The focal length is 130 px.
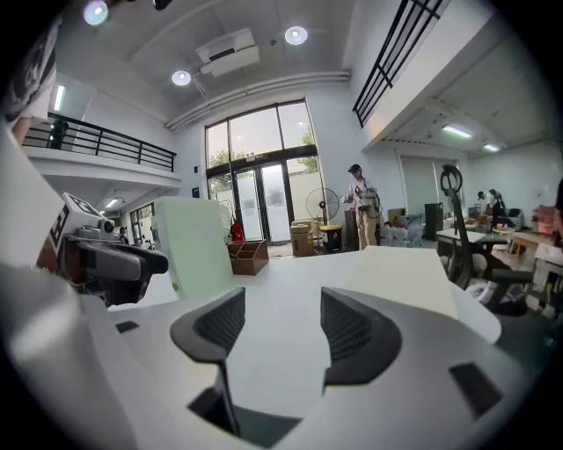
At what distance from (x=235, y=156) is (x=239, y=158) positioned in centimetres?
18.8

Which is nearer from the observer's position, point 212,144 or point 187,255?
point 187,255

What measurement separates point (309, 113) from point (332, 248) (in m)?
3.71

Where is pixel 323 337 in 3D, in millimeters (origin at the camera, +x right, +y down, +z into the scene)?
(76, 211, 189)

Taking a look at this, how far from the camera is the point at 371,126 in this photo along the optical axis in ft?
6.98

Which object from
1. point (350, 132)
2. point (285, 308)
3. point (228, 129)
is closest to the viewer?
point (285, 308)

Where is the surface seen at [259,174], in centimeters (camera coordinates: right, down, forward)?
(-64.2, -134.4, 363.9)

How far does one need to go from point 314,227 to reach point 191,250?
9.791 feet

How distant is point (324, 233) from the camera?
2699mm

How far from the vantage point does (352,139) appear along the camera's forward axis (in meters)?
2.90

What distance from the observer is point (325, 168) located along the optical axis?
10.231 feet

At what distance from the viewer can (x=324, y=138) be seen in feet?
9.97

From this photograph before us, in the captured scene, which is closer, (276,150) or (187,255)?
(187,255)

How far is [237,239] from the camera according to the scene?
3.39 m

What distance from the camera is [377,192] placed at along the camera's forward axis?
291.9cm

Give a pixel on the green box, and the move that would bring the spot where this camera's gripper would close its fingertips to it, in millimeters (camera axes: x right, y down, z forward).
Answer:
[200,245], offset (-235, 20, 247)

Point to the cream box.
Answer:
[396, 272]

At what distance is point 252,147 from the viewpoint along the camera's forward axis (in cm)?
360.2

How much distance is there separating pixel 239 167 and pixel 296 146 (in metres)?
1.74
